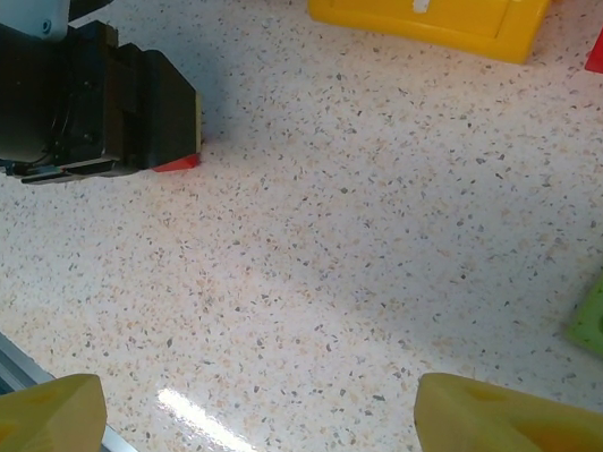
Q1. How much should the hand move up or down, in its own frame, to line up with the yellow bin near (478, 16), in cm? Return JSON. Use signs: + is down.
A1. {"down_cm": -7.1}

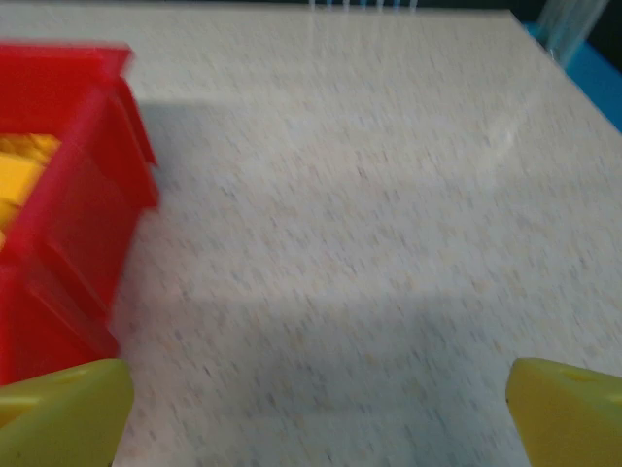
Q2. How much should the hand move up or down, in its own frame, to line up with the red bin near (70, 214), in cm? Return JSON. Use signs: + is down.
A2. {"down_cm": -1.9}

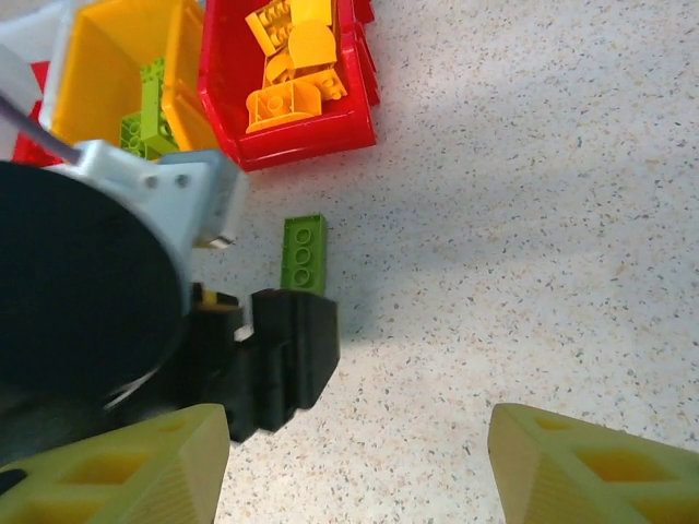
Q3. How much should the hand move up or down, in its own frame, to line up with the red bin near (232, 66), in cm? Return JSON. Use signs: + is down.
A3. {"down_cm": -6.6}

